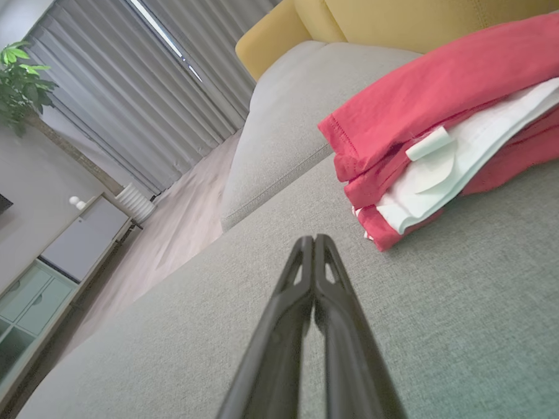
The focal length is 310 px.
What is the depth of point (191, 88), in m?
3.42
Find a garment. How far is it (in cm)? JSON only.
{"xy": [508, 103], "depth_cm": 17.4}
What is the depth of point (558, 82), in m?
0.15
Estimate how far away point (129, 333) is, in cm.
38.3
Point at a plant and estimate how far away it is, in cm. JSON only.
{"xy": [0, 85], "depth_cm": 240.5}
